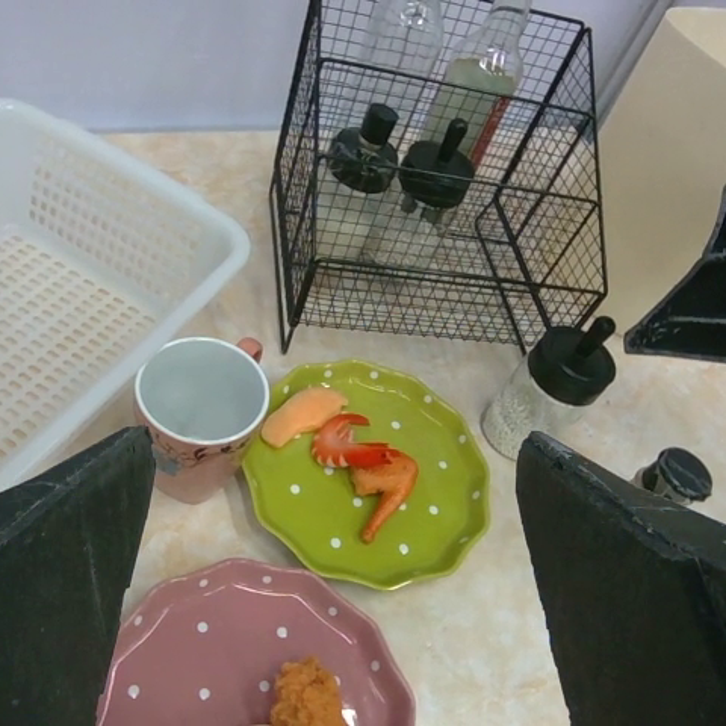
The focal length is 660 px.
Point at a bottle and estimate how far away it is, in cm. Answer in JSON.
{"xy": [484, 68], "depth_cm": 54.4}
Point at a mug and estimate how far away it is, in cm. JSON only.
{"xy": [203, 381], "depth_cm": 44.3}
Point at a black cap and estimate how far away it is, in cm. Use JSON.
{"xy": [569, 359], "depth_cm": 48.9}
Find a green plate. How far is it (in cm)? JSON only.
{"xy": [310, 510], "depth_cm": 47.3}
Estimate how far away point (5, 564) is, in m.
0.08
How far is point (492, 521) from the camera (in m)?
0.52
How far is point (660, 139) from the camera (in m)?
0.58
